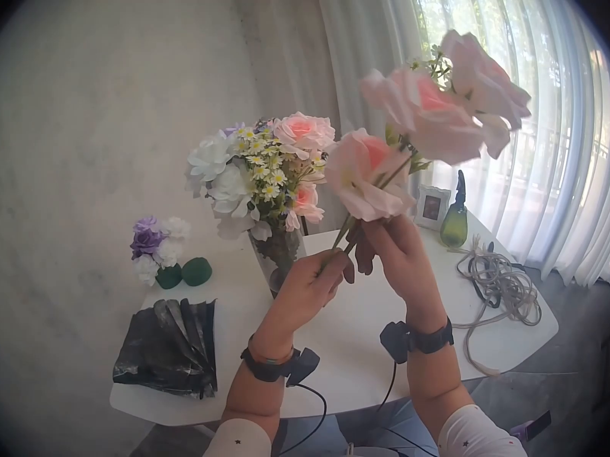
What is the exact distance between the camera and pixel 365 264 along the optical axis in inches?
10.52

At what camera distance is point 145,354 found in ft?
1.25

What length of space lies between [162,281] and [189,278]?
9.9 centimetres

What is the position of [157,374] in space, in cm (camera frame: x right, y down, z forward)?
(-30.2, 30.1, 34.1)

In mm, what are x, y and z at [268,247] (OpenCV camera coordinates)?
(-65, 32, 406)

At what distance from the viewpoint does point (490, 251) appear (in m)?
0.51

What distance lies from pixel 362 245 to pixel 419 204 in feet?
1.71

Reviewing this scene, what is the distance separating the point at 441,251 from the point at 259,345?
0.55m

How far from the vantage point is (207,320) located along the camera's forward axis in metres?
0.51

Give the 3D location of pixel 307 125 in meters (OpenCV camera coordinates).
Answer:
(0.005, -0.143, 0.303)

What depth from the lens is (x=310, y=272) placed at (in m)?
0.26

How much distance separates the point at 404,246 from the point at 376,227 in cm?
3.5

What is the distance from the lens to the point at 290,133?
293mm

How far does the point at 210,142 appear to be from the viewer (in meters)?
0.27

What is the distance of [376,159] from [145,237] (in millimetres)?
602

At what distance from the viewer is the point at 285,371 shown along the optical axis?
28.1cm

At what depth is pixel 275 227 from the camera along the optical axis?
386 millimetres
